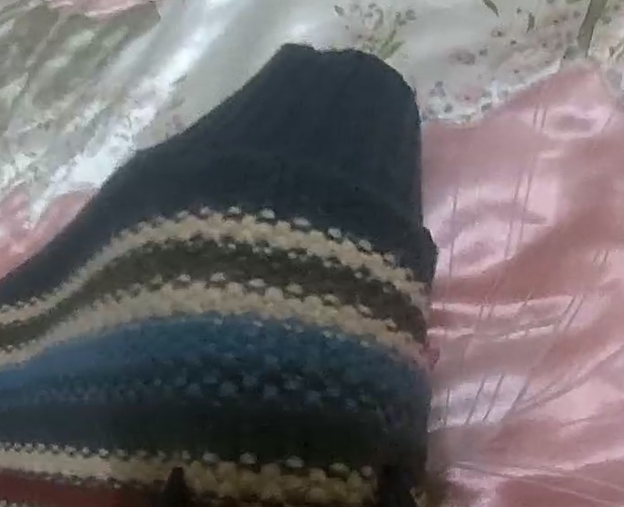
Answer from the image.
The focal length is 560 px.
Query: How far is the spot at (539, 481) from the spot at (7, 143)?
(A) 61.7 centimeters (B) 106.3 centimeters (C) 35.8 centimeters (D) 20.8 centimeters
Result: C
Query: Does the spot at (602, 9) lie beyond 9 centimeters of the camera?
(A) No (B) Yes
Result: B
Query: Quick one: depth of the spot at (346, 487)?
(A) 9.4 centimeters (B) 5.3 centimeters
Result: A
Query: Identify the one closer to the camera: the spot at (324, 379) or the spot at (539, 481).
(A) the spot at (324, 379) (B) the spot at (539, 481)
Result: A
